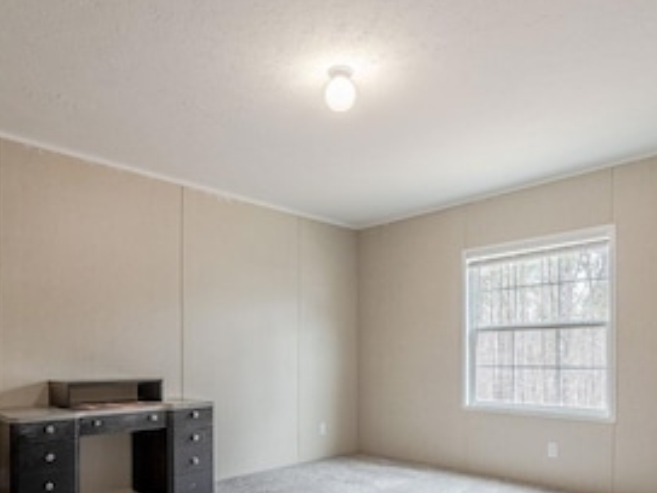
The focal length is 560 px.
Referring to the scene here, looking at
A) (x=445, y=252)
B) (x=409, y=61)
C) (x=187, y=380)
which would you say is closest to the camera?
(x=409, y=61)

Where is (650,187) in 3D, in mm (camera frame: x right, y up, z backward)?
(2236, 354, -4055)

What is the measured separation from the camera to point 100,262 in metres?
4.08

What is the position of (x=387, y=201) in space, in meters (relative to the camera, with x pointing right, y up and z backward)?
(0.53, 0.33, -5.22)

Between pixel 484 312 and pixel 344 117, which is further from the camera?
pixel 484 312

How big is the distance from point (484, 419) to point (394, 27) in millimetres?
3395

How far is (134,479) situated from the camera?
12.9 ft

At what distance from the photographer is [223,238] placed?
4893 millimetres

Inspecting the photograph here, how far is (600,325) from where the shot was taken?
4203 mm

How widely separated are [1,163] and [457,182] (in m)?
3.24

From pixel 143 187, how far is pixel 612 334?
12.0ft

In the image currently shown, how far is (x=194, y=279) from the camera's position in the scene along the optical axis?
182 inches

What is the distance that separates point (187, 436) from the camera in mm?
3698

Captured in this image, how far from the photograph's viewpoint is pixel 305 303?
214 inches

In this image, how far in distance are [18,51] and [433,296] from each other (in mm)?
3699

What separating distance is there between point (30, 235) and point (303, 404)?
2.75m

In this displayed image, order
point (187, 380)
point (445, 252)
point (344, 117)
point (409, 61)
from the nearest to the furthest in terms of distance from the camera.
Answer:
point (409, 61) → point (344, 117) → point (187, 380) → point (445, 252)

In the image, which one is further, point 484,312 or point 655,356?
point 484,312

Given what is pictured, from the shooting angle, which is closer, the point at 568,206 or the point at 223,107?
the point at 223,107

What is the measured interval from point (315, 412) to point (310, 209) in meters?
1.95

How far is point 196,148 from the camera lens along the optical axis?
4.00 meters

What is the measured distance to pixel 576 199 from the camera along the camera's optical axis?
14.6 ft

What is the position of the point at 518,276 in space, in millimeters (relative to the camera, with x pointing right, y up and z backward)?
(1614, -310, -4828)
